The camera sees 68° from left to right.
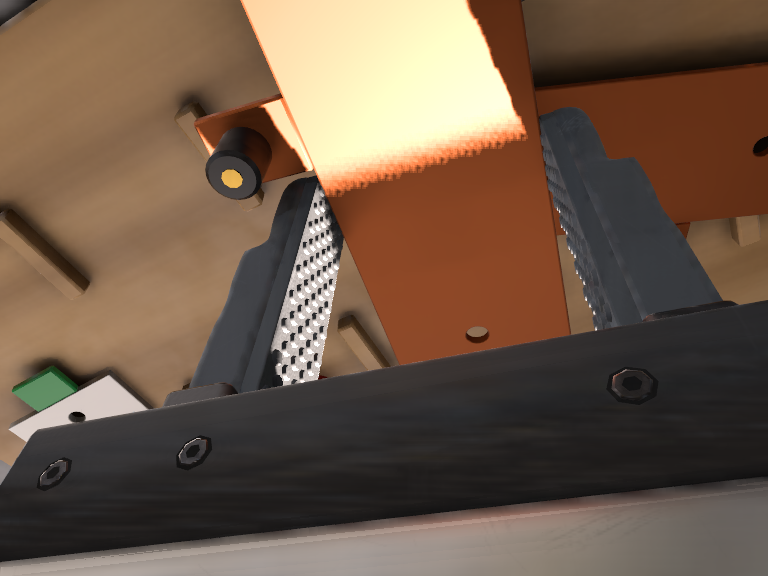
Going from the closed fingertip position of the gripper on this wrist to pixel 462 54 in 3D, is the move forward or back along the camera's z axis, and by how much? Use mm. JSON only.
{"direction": "back", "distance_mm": 25}

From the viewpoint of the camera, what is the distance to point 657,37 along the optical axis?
0.18 m

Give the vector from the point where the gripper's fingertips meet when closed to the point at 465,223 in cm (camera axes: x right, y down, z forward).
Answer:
(0.9, 1.1, 0.3)

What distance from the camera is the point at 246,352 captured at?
0.331ft

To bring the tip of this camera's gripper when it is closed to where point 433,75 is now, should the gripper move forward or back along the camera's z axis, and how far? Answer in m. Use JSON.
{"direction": "back", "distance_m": 0.022}

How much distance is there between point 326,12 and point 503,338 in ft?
0.35

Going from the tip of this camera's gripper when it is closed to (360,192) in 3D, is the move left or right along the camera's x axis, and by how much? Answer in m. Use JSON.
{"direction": "left", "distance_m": 0.019}

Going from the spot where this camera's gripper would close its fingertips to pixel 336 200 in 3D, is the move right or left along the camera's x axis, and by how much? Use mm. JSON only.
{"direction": "left", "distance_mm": 26}

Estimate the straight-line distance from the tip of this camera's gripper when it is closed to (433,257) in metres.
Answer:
0.02

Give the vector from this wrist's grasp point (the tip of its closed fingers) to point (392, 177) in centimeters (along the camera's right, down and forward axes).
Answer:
(-1.1, 0.1, -0.5)

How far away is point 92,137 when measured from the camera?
0.636 feet

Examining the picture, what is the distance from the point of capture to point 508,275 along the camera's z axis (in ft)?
0.54

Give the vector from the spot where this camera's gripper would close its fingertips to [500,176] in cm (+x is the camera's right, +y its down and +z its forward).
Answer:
(1.6, 0.1, -0.6)

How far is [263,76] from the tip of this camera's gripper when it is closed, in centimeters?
7.4

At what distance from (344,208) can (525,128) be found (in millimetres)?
50

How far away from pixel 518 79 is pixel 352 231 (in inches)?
2.26

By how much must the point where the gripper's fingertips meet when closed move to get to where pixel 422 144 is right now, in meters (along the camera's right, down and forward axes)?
(-0.004, -0.006, -0.011)

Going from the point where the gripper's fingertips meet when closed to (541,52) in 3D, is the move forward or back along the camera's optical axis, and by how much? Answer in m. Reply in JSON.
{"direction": "forward", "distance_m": 0.033}

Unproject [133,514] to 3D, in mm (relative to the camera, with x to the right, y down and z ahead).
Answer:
(-28, 26, 65)

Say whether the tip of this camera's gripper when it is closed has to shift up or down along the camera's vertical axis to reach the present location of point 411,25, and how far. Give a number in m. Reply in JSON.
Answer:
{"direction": "up", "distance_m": 0.027}
